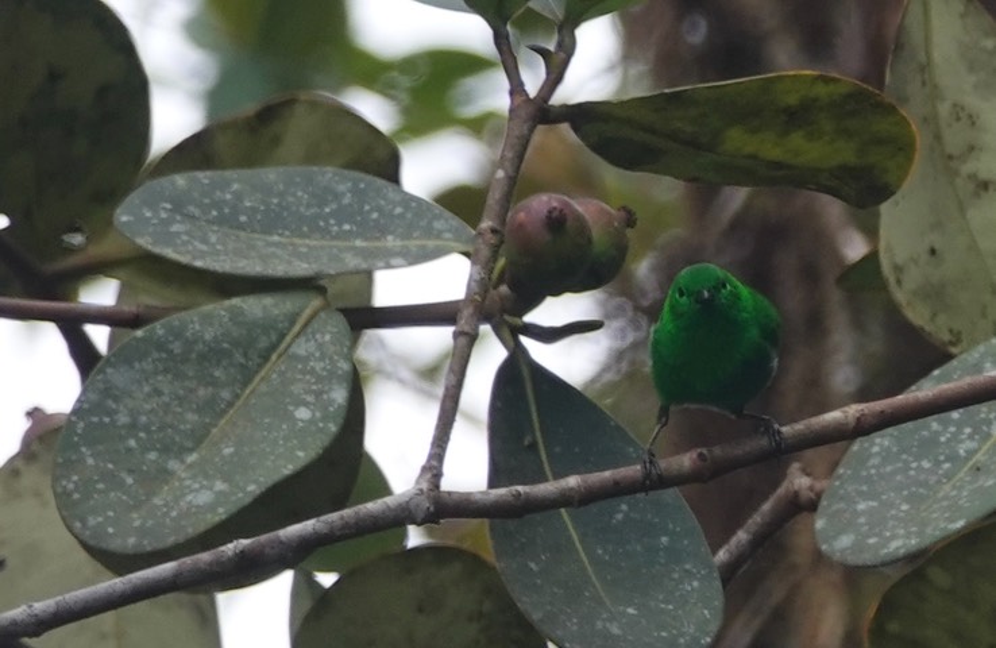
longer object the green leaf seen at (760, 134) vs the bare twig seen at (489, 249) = The bare twig
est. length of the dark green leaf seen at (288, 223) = 4.5 in
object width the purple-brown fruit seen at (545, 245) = 1.1 in
